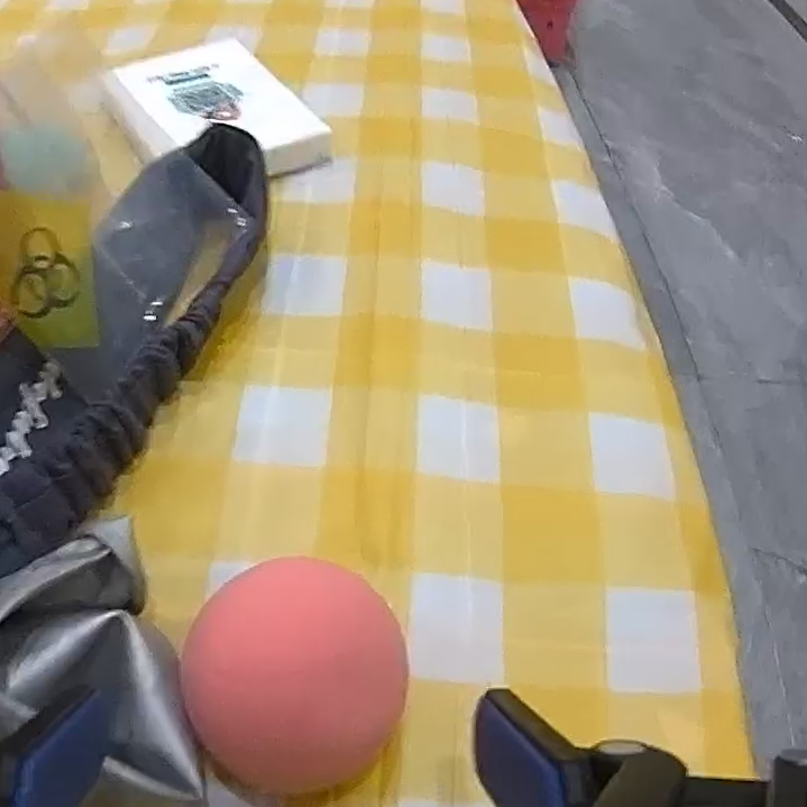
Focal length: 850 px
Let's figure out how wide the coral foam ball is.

About 50 mm.

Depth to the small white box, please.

About 330 mm.

